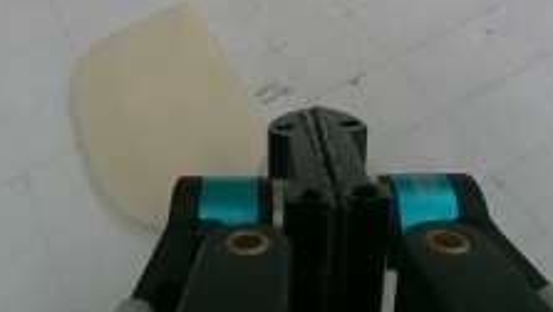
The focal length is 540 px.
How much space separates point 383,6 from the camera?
0.483 feet

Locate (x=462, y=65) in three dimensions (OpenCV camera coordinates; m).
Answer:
(0.046, -0.023, 0.135)

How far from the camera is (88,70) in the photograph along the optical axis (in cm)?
14.5

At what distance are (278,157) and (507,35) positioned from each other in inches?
3.17

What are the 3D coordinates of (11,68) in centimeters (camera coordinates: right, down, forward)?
(-7.5, -2.5, 14.8)

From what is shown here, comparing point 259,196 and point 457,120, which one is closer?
point 259,196

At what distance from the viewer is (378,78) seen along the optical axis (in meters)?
0.14

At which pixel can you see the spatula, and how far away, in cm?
[159,110], 13.7 cm

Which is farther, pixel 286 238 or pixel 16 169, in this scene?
pixel 16 169

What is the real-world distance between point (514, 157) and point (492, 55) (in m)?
0.03

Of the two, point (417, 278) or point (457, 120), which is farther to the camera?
point (457, 120)

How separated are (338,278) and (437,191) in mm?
19

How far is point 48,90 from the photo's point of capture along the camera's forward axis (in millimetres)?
143

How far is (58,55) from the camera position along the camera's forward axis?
149 millimetres

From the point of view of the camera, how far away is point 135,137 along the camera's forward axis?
0.13 metres

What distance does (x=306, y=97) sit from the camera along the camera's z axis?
0.441 feet

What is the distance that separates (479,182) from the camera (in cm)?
11.9
